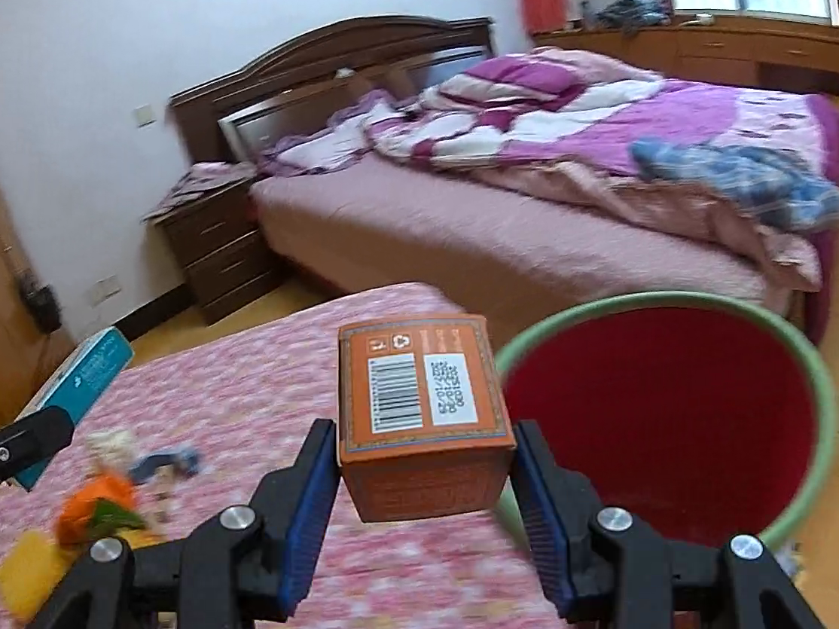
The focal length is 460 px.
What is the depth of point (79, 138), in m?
1.529
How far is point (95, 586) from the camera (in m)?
0.051
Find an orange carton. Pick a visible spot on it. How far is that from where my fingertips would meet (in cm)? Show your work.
Where the fingertips would meet: pixel (427, 442), depth: about 12.9 cm
Orange carton: pixel (423, 422), depth: about 11.2 cm
Ahead = object depth - fingertip depth = 11.2 - 12.9 = -1.7 cm
Right of the fingertips: about -0.1 cm
Down from the fingertips: about -1.0 cm
Total distance = sqrt(ahead^2 + right^2 + down^2) = sqrt((-1.7)^2 + (-0.1)^2 + (-1.0)^2) = 2.0 cm
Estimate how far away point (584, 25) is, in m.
2.776
